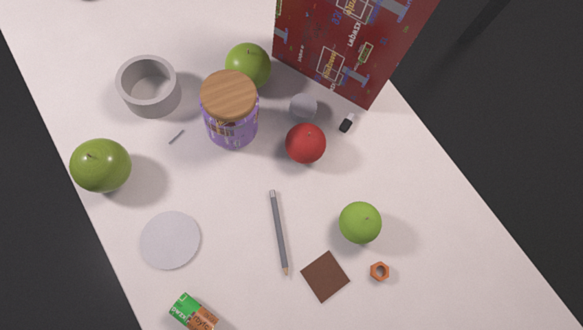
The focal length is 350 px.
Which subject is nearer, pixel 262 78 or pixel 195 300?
pixel 195 300

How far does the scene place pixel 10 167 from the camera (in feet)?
4.471

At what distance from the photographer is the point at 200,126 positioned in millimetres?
590

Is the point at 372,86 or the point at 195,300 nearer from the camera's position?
the point at 195,300

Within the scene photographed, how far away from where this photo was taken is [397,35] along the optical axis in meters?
0.461

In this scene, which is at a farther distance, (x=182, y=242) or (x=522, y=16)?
(x=522, y=16)

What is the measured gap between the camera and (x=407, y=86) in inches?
66.69

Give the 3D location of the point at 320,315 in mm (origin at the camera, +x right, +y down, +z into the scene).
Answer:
(42, 221, 512)

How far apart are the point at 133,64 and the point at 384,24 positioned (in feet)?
1.301

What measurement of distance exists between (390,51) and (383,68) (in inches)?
1.41

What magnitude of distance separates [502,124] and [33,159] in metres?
2.077

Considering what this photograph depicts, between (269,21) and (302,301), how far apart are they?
51.3 cm

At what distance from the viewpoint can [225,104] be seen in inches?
19.05

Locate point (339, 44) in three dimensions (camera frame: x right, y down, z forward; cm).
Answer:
(7.4, -18.4, 53.1)

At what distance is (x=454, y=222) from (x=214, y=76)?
45.0cm

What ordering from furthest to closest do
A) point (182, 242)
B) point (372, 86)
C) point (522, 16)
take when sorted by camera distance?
point (522, 16) > point (372, 86) > point (182, 242)

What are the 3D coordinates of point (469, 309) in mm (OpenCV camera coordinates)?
(276, 223, 539)

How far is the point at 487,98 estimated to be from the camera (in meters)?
1.722

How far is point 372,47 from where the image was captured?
50.2 centimetres

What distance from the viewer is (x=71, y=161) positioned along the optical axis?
481mm

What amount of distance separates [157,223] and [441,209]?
460 mm

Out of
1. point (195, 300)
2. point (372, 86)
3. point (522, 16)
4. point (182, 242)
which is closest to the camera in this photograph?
point (195, 300)

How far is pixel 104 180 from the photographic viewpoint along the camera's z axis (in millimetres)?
485
